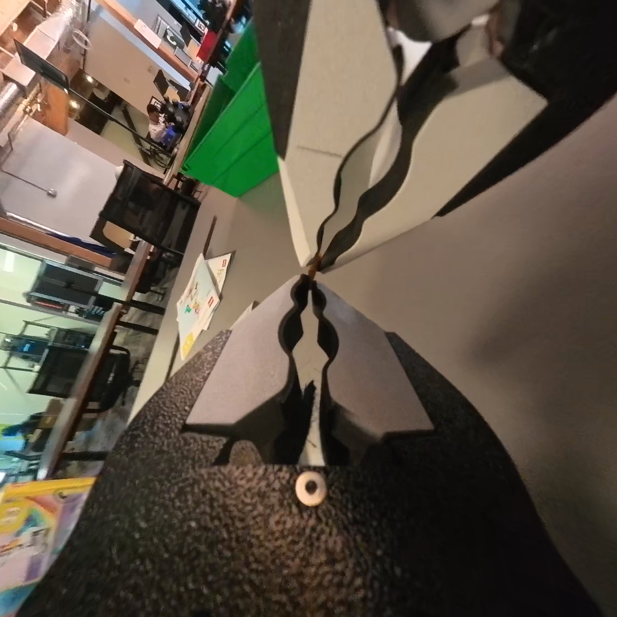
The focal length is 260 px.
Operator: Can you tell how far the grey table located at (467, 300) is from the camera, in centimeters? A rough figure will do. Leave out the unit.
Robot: 14
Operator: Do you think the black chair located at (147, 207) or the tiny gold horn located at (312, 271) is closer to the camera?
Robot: tiny gold horn
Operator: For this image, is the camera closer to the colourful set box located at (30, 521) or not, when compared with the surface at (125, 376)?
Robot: yes
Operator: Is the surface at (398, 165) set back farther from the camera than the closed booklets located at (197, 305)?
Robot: no
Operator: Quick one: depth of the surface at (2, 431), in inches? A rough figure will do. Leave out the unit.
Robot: 167
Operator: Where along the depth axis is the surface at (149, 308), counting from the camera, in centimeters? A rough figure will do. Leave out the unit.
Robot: 207
